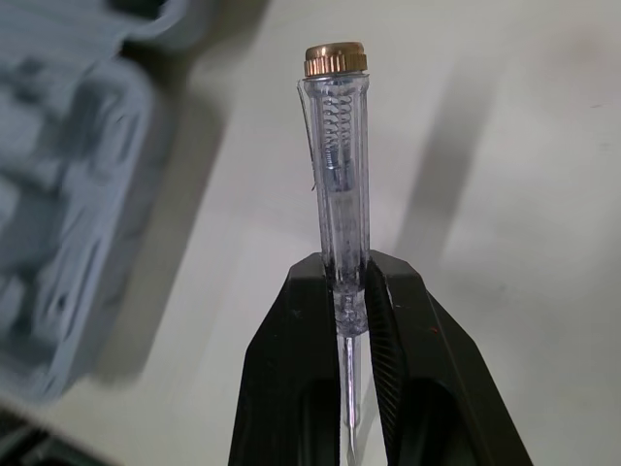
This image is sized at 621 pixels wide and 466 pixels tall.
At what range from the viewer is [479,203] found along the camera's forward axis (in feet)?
0.383

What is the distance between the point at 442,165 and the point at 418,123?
15 millimetres

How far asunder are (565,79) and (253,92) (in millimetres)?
95

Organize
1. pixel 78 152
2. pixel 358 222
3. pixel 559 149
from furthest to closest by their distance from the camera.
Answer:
pixel 78 152 → pixel 559 149 → pixel 358 222

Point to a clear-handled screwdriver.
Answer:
(334, 155)

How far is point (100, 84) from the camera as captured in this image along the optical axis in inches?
4.92

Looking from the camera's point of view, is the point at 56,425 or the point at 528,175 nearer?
the point at 528,175

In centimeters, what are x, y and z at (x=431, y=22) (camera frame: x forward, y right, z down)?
(11.7, 3.7, -6.6)

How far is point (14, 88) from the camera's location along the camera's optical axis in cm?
13.4

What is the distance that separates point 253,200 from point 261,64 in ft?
0.149

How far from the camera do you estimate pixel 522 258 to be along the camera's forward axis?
0.375 ft

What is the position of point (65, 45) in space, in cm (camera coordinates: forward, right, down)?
(12.7, -8.4, -6.4)

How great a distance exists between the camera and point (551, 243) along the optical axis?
113 millimetres

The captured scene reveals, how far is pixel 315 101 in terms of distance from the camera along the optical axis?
7.9cm

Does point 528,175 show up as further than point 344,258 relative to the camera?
Yes

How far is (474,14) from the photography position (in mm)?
115

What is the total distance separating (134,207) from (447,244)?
105 millimetres

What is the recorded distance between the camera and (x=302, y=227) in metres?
0.127
